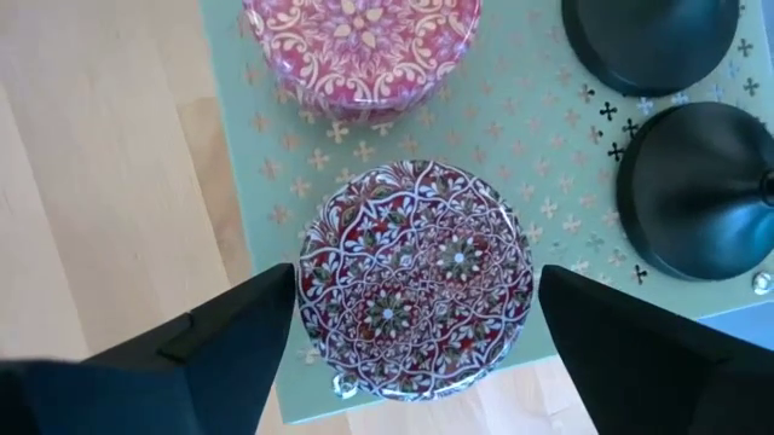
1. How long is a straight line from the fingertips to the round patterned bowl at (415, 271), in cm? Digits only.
1.3
